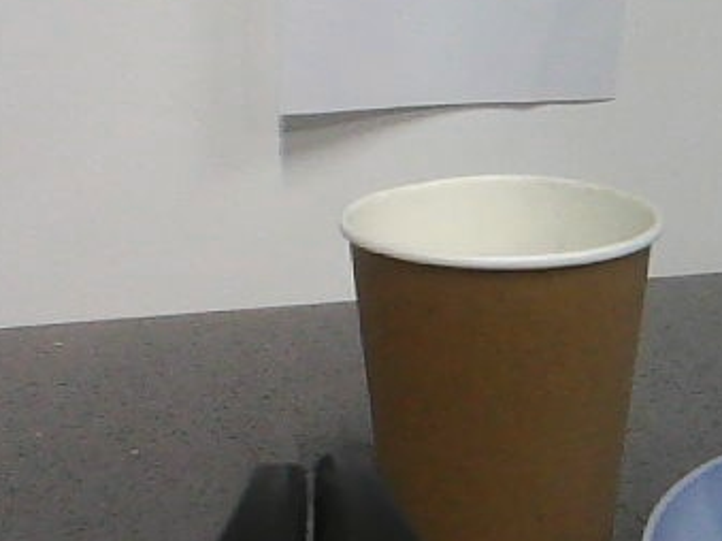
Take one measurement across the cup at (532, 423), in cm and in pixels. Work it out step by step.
Physical size ~ 6.7 cm
Edge pixels: (372, 399), (623, 437)
Size in the image = sqrt((623 - 372)**2 + (437 - 399)**2) = 254 px
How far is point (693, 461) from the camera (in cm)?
42.0
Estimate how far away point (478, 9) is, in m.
0.591
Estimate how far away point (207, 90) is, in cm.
59.5
